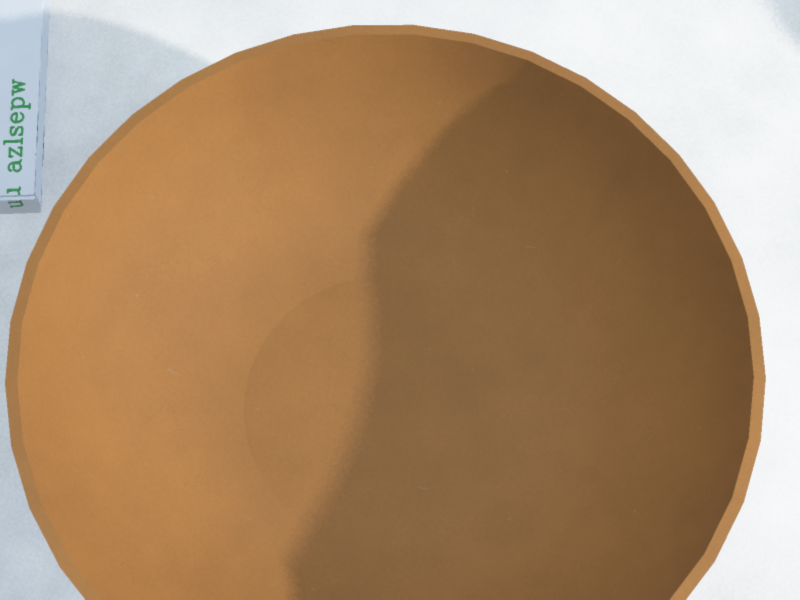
The bowl located at (385, 338) — depth? 44 centimeters
i need the depth for the surface at (695, 558) 37 centimeters
How far back from the lens is the surface at (348, 233)? 45 centimeters
Checking: how far is the surface at (514, 473) from my camera right now? 42 centimeters
How far apart are the surface at (58, 405) and the bowl located at (385, 338) in real space, point to point? 9 centimeters
Let me know the depth of the surface at (617, 477). 41 centimeters
If I drew a straight line from the surface at (348, 233) to the surface at (695, 558), how long would it be? 14 centimeters
